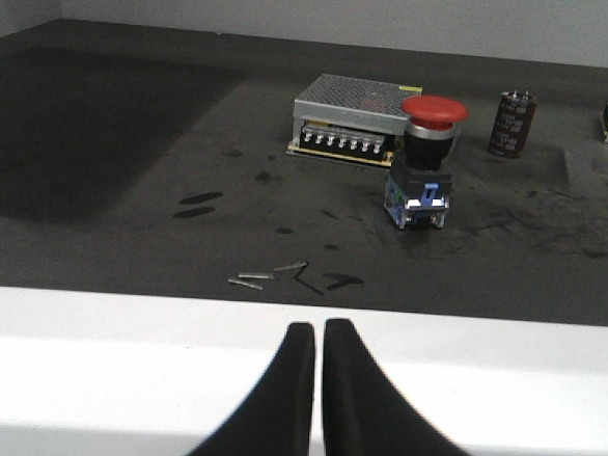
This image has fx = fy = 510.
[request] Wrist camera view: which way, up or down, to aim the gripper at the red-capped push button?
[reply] up
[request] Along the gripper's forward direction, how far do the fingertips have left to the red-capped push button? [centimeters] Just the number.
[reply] 19.6
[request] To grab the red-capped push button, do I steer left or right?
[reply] right
